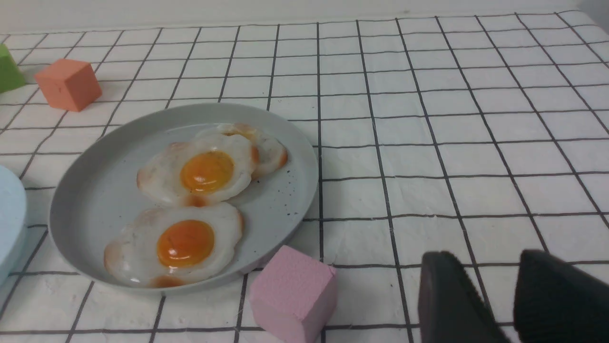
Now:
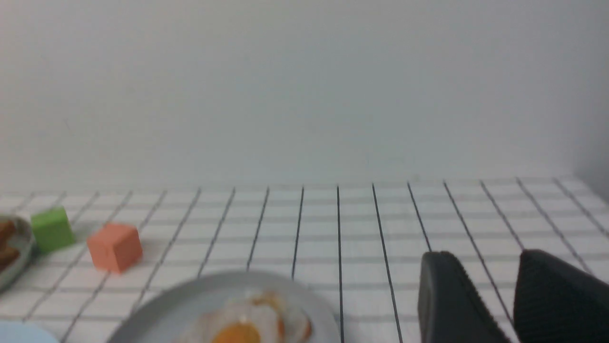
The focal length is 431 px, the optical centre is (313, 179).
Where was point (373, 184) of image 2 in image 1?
[357, 18]
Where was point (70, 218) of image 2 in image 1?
[16, 58]
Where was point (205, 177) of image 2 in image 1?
[167, 13]
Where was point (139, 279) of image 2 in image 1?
[100, 117]
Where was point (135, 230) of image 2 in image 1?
[89, 67]
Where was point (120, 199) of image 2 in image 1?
[72, 39]
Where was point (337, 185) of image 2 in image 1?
[316, 21]
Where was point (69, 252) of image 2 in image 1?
[20, 92]
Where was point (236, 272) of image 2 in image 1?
[205, 104]
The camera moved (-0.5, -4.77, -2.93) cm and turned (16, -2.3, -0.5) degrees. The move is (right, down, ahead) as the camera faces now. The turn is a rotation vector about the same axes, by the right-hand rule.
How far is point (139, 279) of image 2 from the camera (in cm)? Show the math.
Same point in image 1: (100, 117)
Lens distortion: small
Without the rotation = (100, 117) rotated by (-16, 2.3, 0.5) degrees = (121, 236)
Parallax in y = 236 - 279 = -43 px
Pixels from centre = 236 - 179 = 57 px
Depth = (focal length * move down - pixels from centre * move ahead) / parallax = (431 * (-4.77) - 57 * (-2.93)) / (-43) = (-2055.87 - (-167.01)) / (-43) = -1888.86 / (-43) = 43.9 cm
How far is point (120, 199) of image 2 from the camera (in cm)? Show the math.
Same point in image 1: (72, 39)
Lens distortion: small
Without the rotation = (72, 39) rotated by (-16, 2.3, 0.5) degrees = (106, 164)
Parallax in y = 164 - 199 = -35 px
Pixels from centre = 164 - 179 = -15 px
Depth = (focal length * move down - pixels from centre * move ahead) / parallax = (431 * (-4.77) - (-15) * (-2.93)) / (-35) = (-2055.87 - 43.95) / (-35) = -2099.82 / (-35) = 60.0 cm
